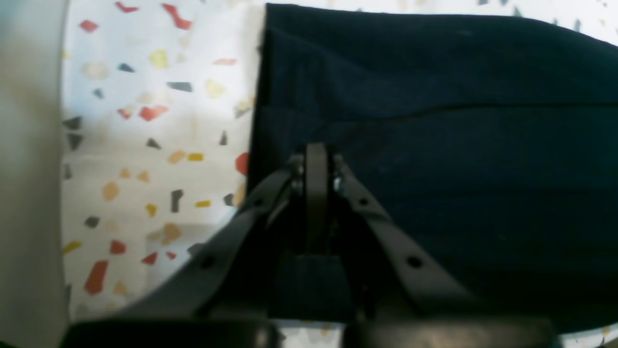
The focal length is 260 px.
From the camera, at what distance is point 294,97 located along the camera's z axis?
0.554 ft

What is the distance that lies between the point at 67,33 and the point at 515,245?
1.029 feet

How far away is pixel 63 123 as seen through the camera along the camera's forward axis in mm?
152

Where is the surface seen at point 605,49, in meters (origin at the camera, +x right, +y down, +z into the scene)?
(0.194, -0.085, 0.169)

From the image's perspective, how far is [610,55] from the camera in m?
0.169

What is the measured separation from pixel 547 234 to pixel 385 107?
14.2cm

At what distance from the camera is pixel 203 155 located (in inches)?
6.63

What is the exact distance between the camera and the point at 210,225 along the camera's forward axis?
17.1 centimetres

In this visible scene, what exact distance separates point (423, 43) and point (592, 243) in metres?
0.179

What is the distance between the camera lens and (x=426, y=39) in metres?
0.168

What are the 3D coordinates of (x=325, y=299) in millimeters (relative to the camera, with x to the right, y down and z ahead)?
(7, 79, 168)

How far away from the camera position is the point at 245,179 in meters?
0.171

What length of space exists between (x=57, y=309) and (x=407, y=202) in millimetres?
243

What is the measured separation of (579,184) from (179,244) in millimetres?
271

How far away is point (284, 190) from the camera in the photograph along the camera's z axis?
9.7 centimetres

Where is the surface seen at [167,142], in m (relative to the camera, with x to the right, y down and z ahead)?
(-0.093, -0.022, 0.166)

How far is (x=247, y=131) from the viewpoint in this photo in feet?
0.554

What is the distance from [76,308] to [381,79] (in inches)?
9.40
